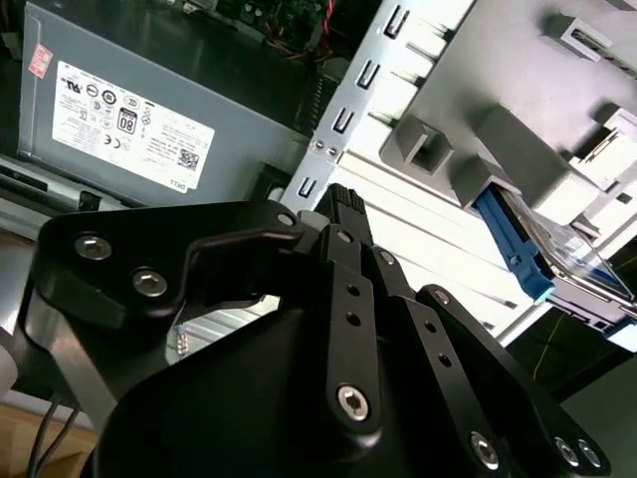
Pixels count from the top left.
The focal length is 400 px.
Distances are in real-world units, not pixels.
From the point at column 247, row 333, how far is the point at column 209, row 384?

1.6 cm

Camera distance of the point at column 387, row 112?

34.2 cm

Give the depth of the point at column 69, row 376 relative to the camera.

7.2 cm

